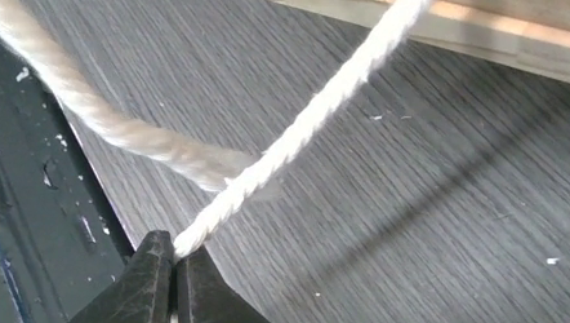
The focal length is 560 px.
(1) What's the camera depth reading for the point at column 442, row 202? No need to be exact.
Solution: about 0.21 m
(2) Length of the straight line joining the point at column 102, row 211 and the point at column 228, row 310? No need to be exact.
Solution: about 0.18 m
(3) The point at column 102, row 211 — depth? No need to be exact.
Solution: about 0.26 m
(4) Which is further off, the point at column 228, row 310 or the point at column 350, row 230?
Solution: the point at column 350, row 230
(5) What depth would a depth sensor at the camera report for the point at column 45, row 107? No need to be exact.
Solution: about 0.29 m
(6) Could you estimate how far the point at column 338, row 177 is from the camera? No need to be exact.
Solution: about 0.23 m
